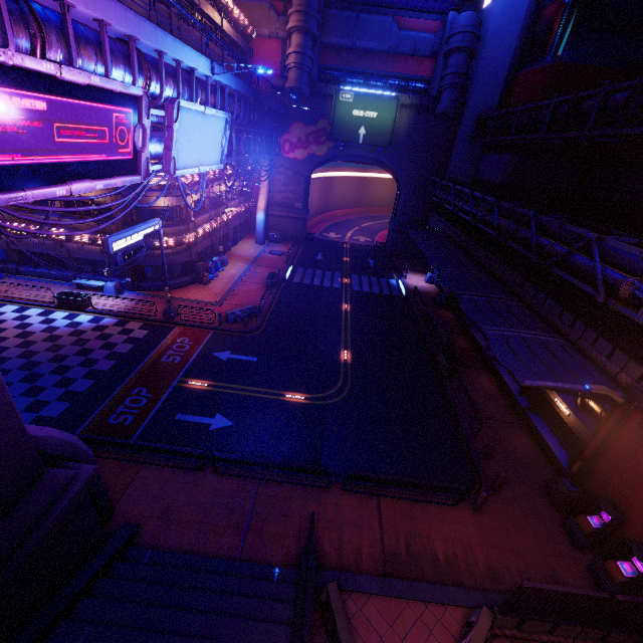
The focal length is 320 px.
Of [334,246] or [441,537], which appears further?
[334,246]

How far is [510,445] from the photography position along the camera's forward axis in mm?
16797

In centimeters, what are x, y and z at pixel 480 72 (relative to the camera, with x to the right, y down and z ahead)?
(1724, -2693, 3481)

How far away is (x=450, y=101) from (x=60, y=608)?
146ft

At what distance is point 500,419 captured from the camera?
60.5 feet

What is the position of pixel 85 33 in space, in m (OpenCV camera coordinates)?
(-7.01, -8.56, 9.56)

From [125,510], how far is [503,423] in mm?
18713

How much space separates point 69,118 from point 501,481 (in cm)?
1995

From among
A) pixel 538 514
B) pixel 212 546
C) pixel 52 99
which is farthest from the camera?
pixel 538 514

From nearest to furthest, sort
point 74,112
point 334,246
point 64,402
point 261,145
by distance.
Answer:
point 74,112
point 64,402
point 261,145
point 334,246

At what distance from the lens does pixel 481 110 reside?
117ft

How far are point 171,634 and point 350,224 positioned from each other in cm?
6018

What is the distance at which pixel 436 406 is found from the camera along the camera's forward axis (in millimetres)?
19094

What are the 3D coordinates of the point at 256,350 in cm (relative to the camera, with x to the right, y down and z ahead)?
(-444, 196, 2205)

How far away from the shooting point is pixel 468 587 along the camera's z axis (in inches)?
432

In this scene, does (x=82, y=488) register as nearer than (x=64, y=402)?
Yes

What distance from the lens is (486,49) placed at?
33906 millimetres

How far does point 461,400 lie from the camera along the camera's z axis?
64.1ft

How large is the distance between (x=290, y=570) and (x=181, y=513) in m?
4.54

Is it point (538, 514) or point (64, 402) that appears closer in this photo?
point (538, 514)

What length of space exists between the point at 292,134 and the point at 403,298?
2514 centimetres

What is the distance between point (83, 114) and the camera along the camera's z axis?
9.12 m

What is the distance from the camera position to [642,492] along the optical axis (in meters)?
11.3
